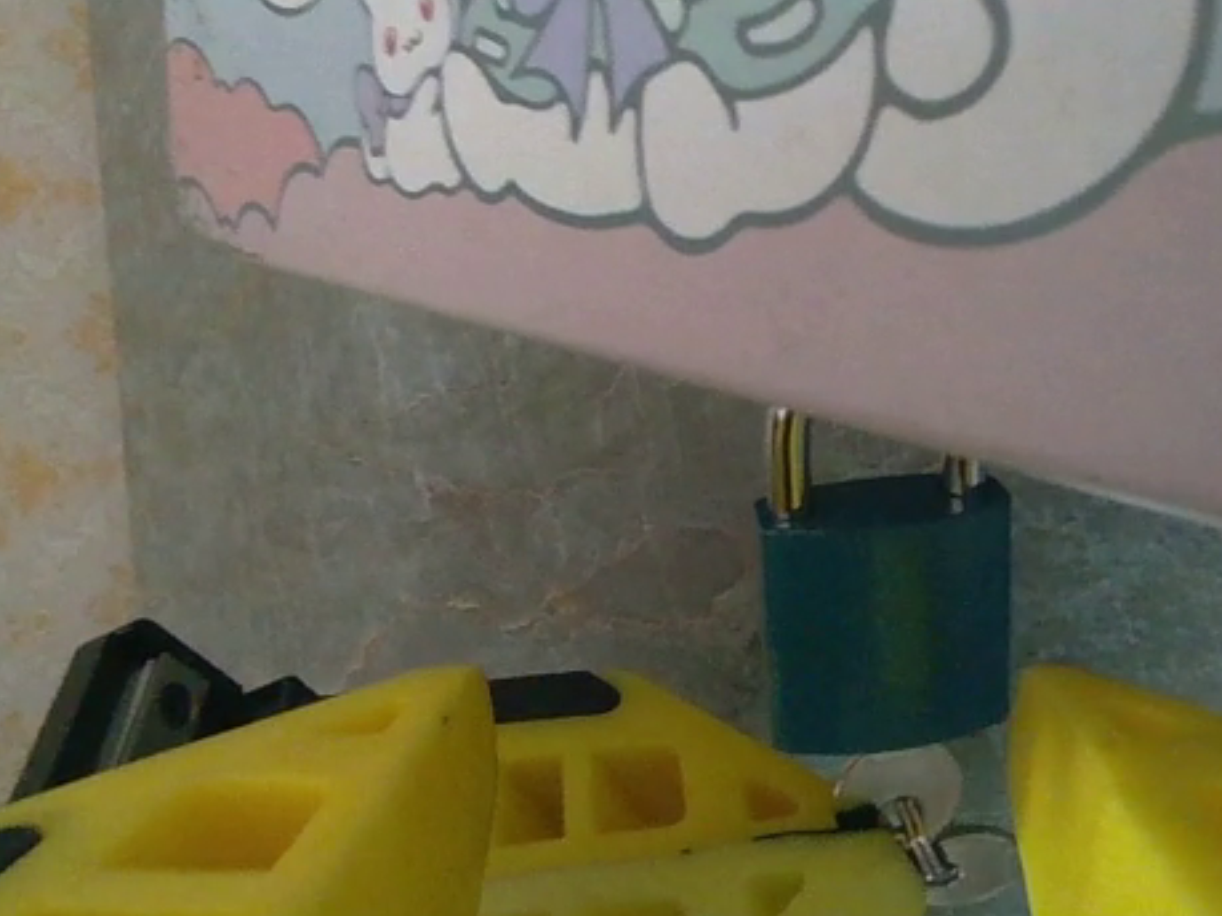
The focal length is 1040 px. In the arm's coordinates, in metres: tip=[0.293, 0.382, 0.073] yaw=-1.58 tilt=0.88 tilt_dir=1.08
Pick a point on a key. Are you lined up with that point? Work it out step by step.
Key: pixel (925, 848)
Where the gripper would land if lowered vertically: (801, 695)
Gap right in the picture ≈ 0.001 m
Gap up in the picture ≈ -0.022 m
Picture right, in the arm's axes = (cos(yaw), sin(yaw)) = (cos(-1.58), sin(-1.58)) = (-0.009, -1.000)
Picture up, in the arm's axes = (-sin(yaw), cos(yaw)) = (1.000, -0.009)
Move = gap right * picture right + gap up * picture up = 0.001 * (-0.009, -1.000) + (-0.022) * (1.000, -0.009) = (-0.022, -0.001) m
Target = tip + move = (0.293, 0.382) + (-0.022, -0.001) = (0.271, 0.381) m
Length of the move = sqrt((-0.022)^2 + (-0.001)^2) = 0.022 m
Lined up (within 0.02 m)? 0.022 >= 0.02, so no
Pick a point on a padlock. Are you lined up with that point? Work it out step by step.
Padlock: pixel (879, 613)
Where the gripper would land if lowered vertically: (801, 695)
Gap right in the picture ≈ 0.007 m
Gap up in the picture ≈ 0.009 m
Picture right, in the arm's axes = (cos(yaw), sin(yaw)) = (cos(-1.58), sin(-1.58)) = (-0.009, -1.000)
Picture up, in the arm's axes = (-sin(yaw), cos(yaw)) = (1.000, -0.009)
Move = gap right * picture right + gap up * picture up = 0.007 * (-0.009, -1.000) + 0.009 * (1.000, -0.009) = (0.009, -0.007) m
Target = tip + move = (0.293, 0.382) + (0.009, -0.007) = (0.302, 0.375) m
Length of the move = sqrt(0.009^2 + (-0.007)^2) = 0.011 m
Lined up (within 0.02 m)? 0.011 < 0.02, so yes
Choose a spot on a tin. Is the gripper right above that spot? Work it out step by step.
Tin: pixel (1007, 94)
Where the gripper would land if lowered vertically: (801, 695)
Gap right in the picture ≈ 0.039 m
Gap up in the picture ≈ 0.049 m
Picture right, in the arm's axes = (cos(yaw), sin(yaw)) = (cos(-1.58), sin(-1.58)) = (-0.009, -1.000)
Picture up, in the arm's axes = (-sin(yaw), cos(yaw)) = (1.000, -0.009)
Move = gap right * picture right + gap up * picture up = 0.039 * (-0.009, -1.000) + 0.049 * (1.000, -0.009) = (0.049, -0.039) m
Target = tip + move = (0.293, 0.382) + (0.049, -0.039) = (0.342, 0.343) m
Length of the move = sqrt(0.049^2 + (-0.039)^2) = 0.063 m
Lined up (within 0.02 m)? 0.063 >= 0.02, so no
